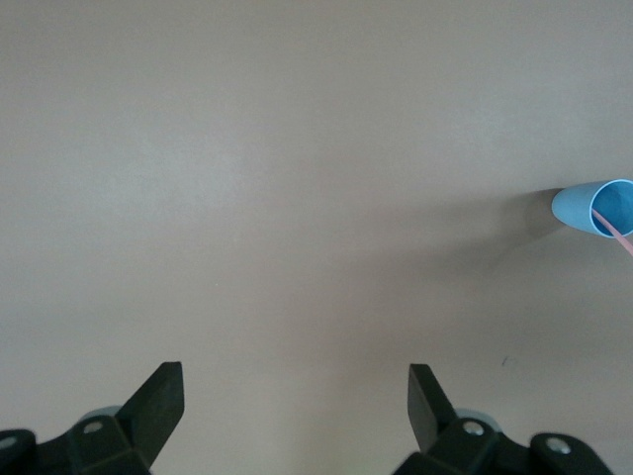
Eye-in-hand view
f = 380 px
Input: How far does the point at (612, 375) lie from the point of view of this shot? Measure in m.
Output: 0.652 m
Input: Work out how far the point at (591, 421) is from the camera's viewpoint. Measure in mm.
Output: 663 mm
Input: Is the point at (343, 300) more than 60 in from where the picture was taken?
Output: no
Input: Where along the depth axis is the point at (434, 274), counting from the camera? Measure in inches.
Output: 24.5 in
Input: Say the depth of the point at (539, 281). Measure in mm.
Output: 626 mm
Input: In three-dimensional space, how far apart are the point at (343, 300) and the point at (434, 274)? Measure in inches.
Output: 6.0 in
